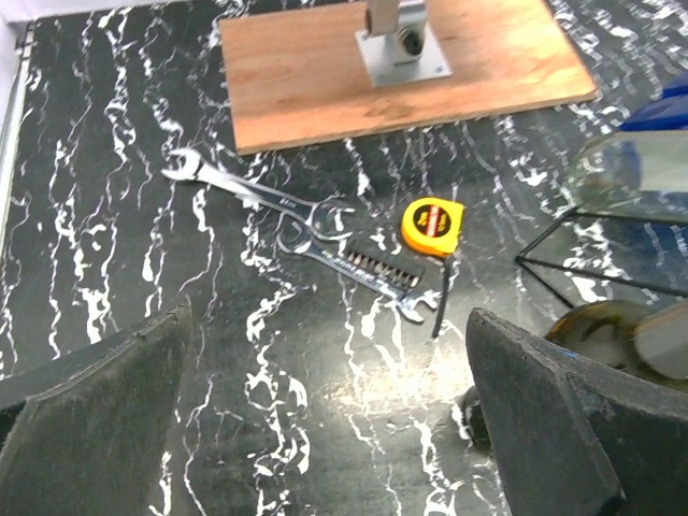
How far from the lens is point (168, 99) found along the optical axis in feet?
1.85

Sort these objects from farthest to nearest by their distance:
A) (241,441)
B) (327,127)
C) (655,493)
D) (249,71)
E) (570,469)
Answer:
(249,71), (327,127), (241,441), (570,469), (655,493)

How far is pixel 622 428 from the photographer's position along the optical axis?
0.07 meters

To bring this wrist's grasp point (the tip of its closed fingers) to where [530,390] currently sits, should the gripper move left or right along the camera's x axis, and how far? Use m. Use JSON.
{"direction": "right", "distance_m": 0.047}

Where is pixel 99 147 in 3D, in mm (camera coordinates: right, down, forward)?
(-282, -127, 528)

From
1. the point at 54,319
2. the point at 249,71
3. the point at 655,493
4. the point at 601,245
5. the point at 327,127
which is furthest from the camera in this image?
the point at 249,71

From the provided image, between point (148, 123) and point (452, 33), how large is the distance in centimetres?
39.9

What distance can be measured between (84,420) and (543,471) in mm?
92

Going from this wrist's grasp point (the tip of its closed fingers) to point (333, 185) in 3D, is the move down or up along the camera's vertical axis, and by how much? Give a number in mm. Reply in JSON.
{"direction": "up", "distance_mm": 98}

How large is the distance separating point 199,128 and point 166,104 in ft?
0.19

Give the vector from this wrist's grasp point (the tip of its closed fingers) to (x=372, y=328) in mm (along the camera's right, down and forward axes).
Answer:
(32, 47, 289)

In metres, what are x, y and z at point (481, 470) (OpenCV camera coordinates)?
(0.114, 0.177, 0.386)

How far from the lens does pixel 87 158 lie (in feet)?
1.71

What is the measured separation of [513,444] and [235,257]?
0.39 metres

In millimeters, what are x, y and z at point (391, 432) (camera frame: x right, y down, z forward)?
(41, 150, 397)

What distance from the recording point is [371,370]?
421 millimetres

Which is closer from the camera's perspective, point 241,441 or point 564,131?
point 241,441

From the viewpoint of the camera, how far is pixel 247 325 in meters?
0.44

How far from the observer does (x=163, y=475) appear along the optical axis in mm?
378

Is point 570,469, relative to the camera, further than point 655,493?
Yes

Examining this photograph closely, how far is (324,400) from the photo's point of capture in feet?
1.34

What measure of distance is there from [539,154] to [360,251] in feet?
0.80

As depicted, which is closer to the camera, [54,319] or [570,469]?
[570,469]

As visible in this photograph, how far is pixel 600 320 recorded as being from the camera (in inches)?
9.36

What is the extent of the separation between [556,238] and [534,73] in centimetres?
22.8

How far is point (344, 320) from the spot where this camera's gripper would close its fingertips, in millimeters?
295

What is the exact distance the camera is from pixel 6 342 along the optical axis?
42.4 centimetres
